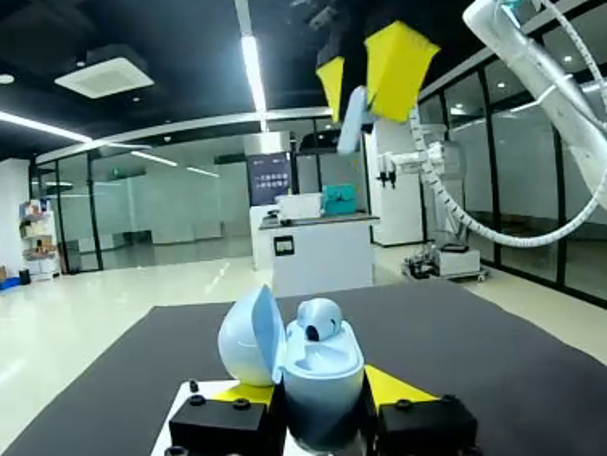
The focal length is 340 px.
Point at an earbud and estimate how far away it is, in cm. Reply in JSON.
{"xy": [319, 316], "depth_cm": 11.2}
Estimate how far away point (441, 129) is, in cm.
381.5
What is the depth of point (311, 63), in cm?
361.5
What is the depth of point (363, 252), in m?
2.683
